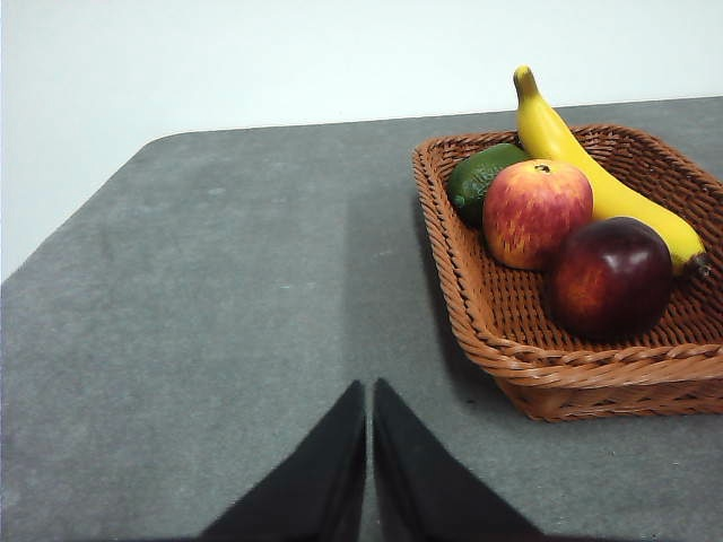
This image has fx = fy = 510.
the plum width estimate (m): 0.060
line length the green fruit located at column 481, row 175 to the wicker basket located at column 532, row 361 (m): 0.205
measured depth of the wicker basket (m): 0.210
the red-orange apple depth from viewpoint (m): 0.317
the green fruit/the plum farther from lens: green fruit
